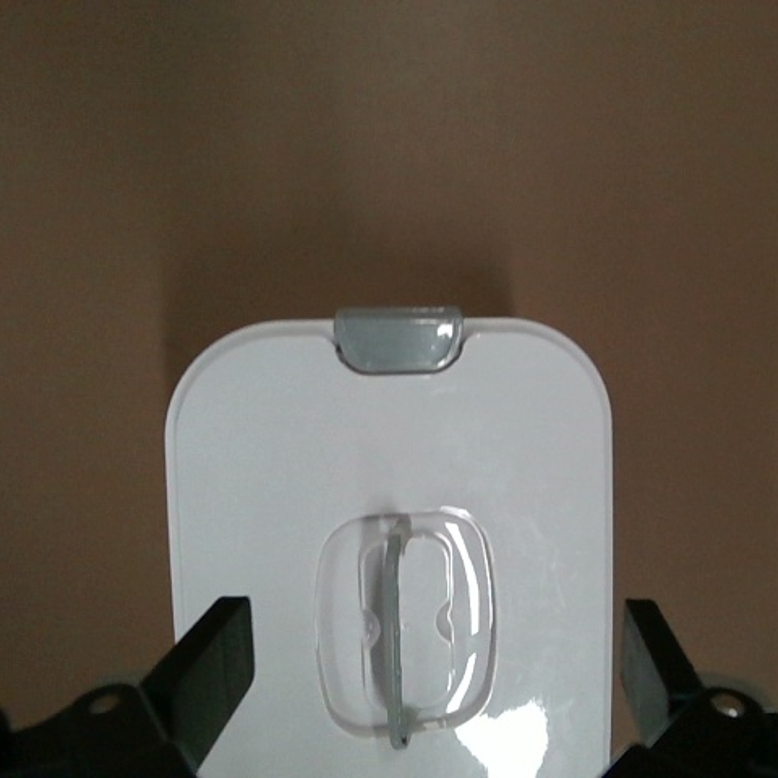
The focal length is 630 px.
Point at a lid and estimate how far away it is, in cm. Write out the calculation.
Position in the image: (277, 487)
Edges: (169, 548), (611, 548)
Size in the image = 611 - 169 = 442 px
Physical size ≈ 23.6 cm
Depth = focal length · physical size / size in the image = 630 · 23.6 / 442 = 33.6 cm
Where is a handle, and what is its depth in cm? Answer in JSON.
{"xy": [393, 632], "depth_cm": 33.7}
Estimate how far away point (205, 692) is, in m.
0.126
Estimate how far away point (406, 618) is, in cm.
33.8
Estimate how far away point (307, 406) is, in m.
0.317
